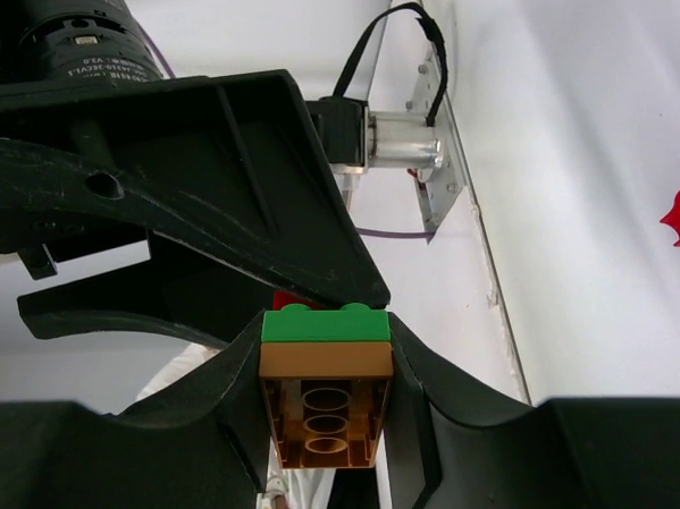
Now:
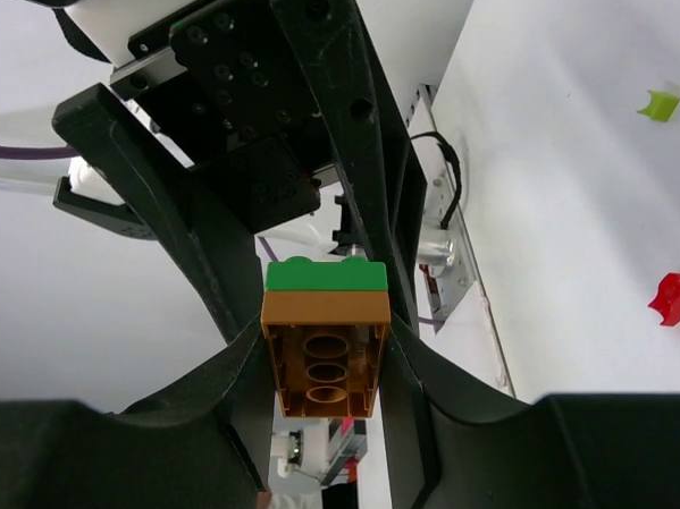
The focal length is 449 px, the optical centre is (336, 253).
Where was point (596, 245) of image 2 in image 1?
[601, 140]
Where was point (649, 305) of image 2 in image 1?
[662, 220]
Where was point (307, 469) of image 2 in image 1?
hidden
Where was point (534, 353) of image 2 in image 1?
[527, 269]
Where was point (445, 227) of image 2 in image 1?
[431, 123]
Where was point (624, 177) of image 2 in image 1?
[643, 45]
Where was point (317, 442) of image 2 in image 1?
hidden
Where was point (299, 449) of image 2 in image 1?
hidden
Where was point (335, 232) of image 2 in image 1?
hidden
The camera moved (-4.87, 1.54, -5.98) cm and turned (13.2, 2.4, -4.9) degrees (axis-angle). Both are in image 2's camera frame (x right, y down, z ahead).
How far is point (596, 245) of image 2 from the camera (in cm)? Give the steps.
In image 1: (601, 140)
Lens distortion: small
Without the rotation = (601, 140) rotated by (-13.2, -2.4, 4.9) degrees = (574, 268)
Disparity in y = 268 − 245 = 23 px
Pixels from centre = 268 − 253 = 15 px
Depth = (focal length × move down − pixels from centre × move ahead) ÷ disparity = (449 × 1.54 − 15 × (-5.98)) ÷ 23 = (691.46 − (-89.7)) ÷ 23 = 781.16 ÷ 23 = 34.0 cm
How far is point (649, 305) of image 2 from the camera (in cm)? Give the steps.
In image 1: (662, 220)
Lens distortion: small
Without the rotation = (662, 220) rotated by (-13.2, -2.4, 4.9) degrees = (636, 350)
Disparity in y = 350 − 305 = 45 px
Pixels from centre = 350 − 253 = 97 px
Depth = (focal length × move down − pixels from centre × move ahead) ÷ disparity = (449 × 1.54 − 97 × (-5.98)) ÷ 45 = (691.46 − (-580.06)) ÷ 45 = 1271.52 ÷ 45 = 28.3 cm
